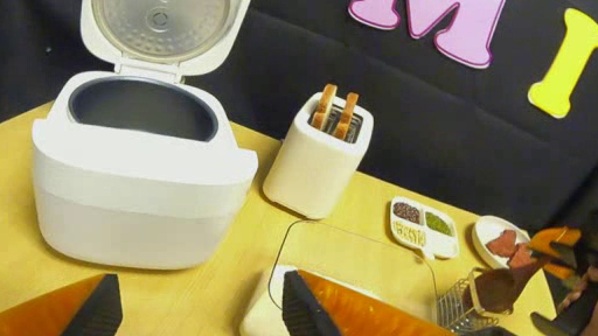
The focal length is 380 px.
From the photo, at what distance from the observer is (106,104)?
1.546ft

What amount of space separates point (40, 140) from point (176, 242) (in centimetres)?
17.4

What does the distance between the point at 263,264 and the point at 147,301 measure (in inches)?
6.63

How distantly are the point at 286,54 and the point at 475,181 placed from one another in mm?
558

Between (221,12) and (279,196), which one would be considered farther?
(279,196)

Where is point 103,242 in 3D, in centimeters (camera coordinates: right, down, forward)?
(-18.7, 9.1, 32.9)

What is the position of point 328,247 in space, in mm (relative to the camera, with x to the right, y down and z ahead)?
(50, 139, 565)

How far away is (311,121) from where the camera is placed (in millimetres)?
566

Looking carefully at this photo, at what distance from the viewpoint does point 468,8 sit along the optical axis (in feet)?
2.213

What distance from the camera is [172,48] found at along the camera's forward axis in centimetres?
50.5

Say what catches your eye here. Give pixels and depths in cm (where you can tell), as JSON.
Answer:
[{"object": "wire holder", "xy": [459, 305]}, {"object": "cooker", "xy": [144, 186], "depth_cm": 29.0}, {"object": "toaster", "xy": [318, 162], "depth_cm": 54.3}]

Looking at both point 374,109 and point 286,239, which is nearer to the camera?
point 286,239

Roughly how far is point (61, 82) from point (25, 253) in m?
0.677

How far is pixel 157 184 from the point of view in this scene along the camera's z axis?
293 mm

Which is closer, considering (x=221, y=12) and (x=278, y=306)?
(x=278, y=306)

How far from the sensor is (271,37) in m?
0.740

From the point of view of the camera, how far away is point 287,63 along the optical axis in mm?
766

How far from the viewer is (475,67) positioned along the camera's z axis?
0.731 meters
